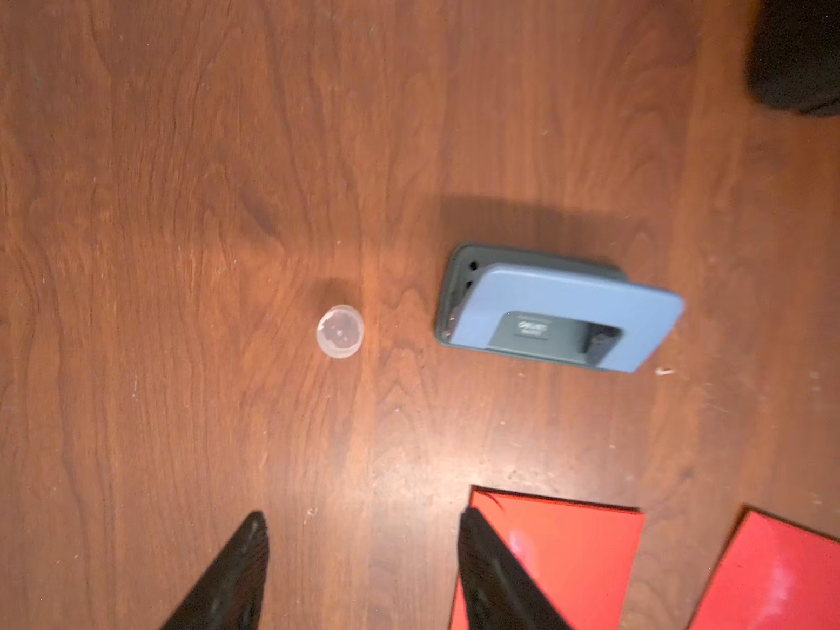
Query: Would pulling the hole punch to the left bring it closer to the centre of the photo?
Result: yes
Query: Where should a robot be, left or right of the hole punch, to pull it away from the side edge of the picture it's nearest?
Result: left
